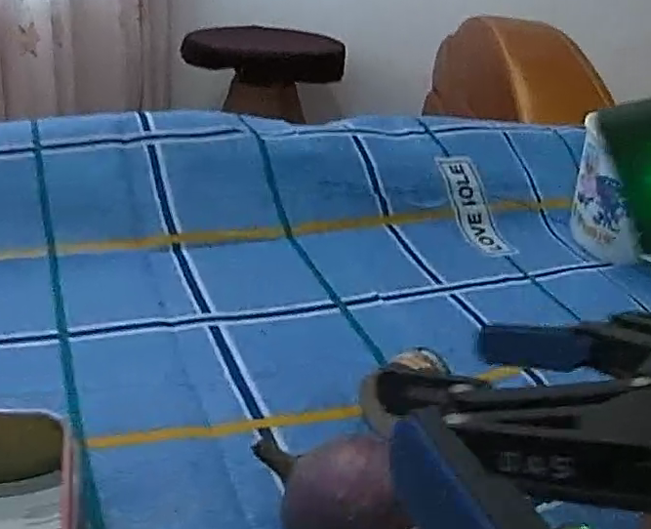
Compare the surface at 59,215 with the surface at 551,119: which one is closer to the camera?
surface at 59,215
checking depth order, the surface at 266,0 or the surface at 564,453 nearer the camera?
surface at 564,453
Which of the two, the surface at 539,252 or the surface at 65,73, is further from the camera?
surface at 65,73
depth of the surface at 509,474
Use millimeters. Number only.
156
